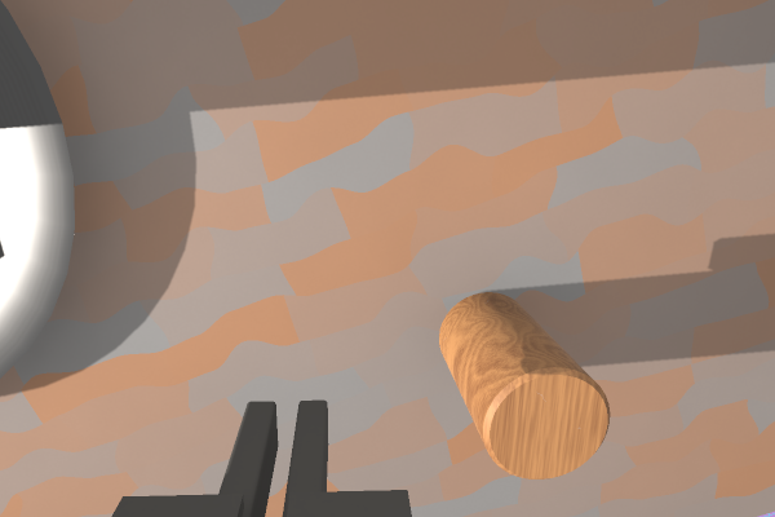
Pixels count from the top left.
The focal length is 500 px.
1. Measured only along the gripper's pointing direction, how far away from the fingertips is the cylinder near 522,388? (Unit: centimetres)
1.7
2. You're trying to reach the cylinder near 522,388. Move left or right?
right
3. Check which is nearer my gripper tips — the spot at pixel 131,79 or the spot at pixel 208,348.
spot at pixel 208,348
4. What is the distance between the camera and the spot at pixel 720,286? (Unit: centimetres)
16.1
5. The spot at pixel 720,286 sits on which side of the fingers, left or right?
right
